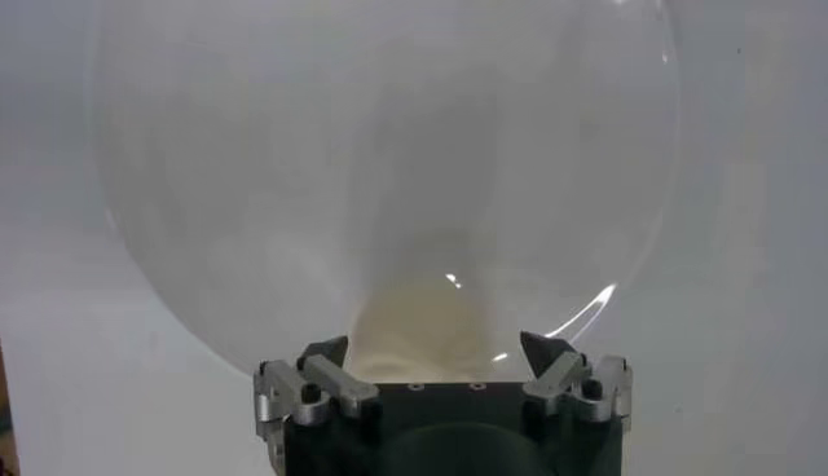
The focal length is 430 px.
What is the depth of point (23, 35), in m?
0.212
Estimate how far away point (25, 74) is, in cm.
21.5
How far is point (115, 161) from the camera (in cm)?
20.7
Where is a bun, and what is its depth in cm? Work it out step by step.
Location: (427, 324)
Opposite edges: (351, 329), (488, 329)
Size in the image = 488 − 351 = 137 px
True size ≈ 8.6 cm
Distance = focal length × true size / size in the image = 430 × 8.6 / 137 = 27.0 cm
